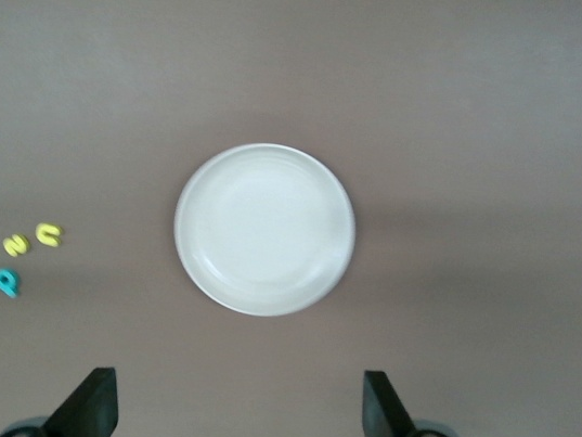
Measured from the camera, the beige plate at pixel [266, 229] is 488 mm away.
Of the surface at [573, 317] and the surface at [104, 75], the one nearer the lens is the surface at [104, 75].
From where the picture was taken, the surface at [471, 49] is about 460 mm away.
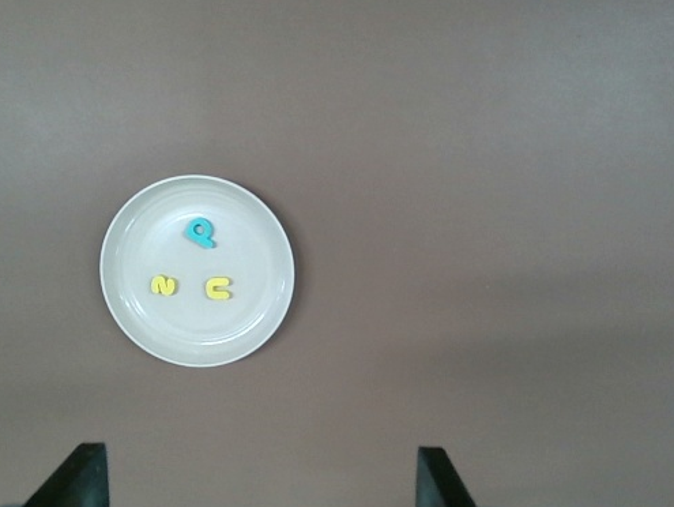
Measured from the camera, the beige plate at pixel [258, 231] is 540 mm away.
From where the picture was taken, the surface at [613, 256] is about 571 mm away.
